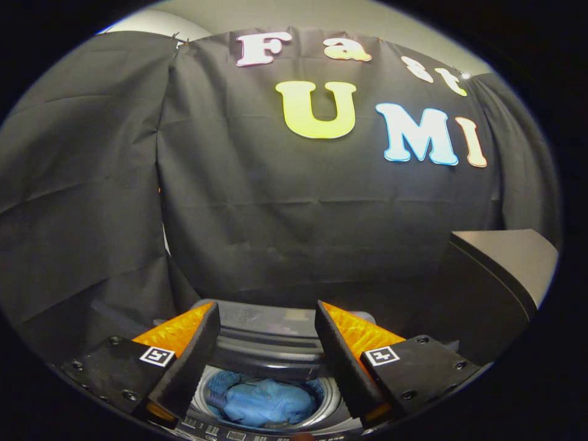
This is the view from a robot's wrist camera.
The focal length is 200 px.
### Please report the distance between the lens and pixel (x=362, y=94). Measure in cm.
67.6 cm.

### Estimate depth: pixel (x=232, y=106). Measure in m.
0.657 m.

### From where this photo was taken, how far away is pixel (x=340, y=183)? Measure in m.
0.759 m.

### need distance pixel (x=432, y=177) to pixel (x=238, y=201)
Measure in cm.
82.4 cm.

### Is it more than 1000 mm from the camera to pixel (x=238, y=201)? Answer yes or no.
No.

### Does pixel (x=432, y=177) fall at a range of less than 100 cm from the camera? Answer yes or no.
Yes.

